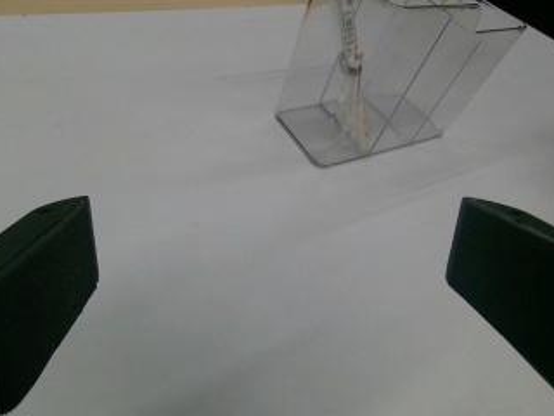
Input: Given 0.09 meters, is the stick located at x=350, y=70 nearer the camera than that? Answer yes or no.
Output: no
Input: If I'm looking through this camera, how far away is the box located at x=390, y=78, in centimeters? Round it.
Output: 21 centimeters
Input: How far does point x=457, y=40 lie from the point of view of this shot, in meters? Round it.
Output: 0.21 meters
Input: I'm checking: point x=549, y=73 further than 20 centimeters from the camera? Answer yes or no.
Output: yes
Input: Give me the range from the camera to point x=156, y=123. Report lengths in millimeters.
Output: 231 millimeters
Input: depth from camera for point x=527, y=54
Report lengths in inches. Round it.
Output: 18 inches
